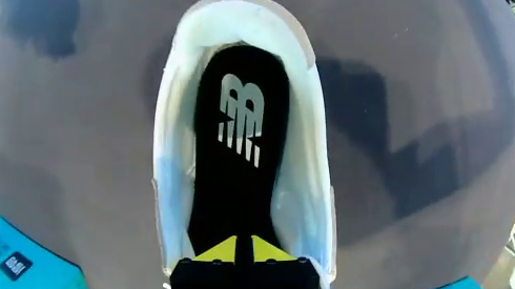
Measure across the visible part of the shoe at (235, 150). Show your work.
Physical size ~ 8.4 cm
Edges: (153, 150), (326, 150)
Size in the image = 326 - 153 = 173 px
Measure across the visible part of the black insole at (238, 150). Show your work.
Physical size ~ 5.6 cm
Edges: (197, 148), (282, 153)
Size in the image = sqrt((282 - 197)**2 + (153 - 148)**2) = 85 px
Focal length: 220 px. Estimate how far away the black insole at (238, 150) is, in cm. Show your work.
Distance = focal length * physical size / size in the image = 220 * 5.6 / 85 = 14.5 cm
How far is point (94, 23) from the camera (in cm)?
16.3
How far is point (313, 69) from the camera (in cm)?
8.2
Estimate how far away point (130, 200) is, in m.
0.202
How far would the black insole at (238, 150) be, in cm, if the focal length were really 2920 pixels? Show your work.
Distance = focal length * physical size / size in the image = 2920 * 5.6 / 85 = 192.4 cm
